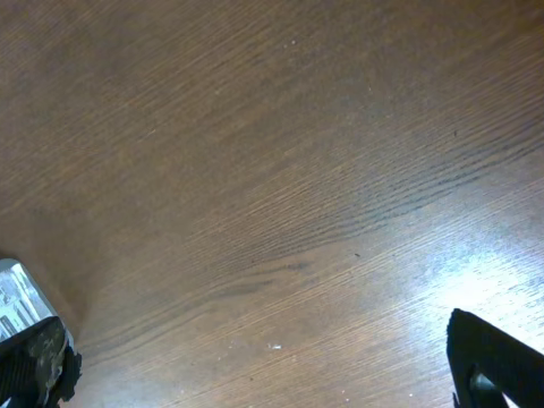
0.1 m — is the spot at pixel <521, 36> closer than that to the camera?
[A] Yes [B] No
B
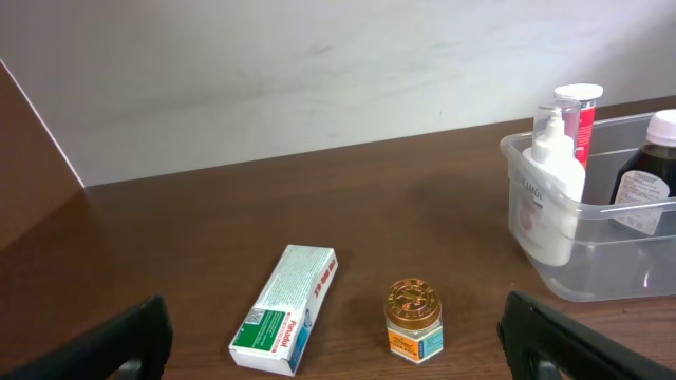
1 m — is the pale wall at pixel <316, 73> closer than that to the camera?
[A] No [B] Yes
B
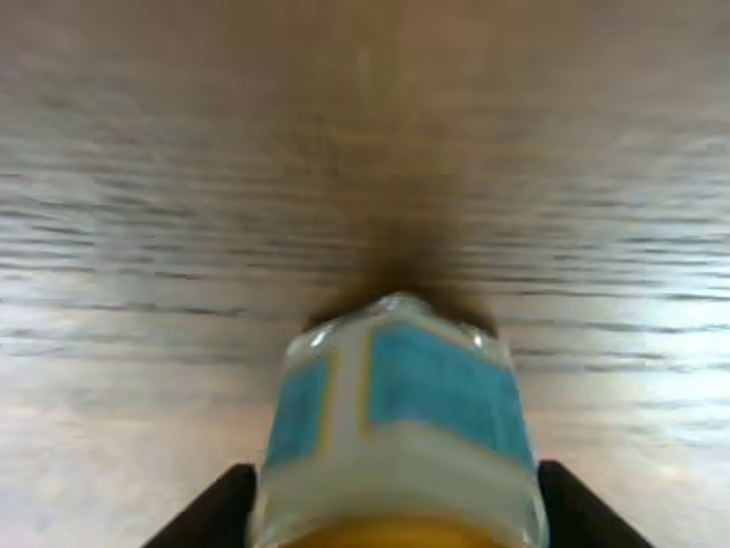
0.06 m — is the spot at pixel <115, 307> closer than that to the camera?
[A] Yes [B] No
B
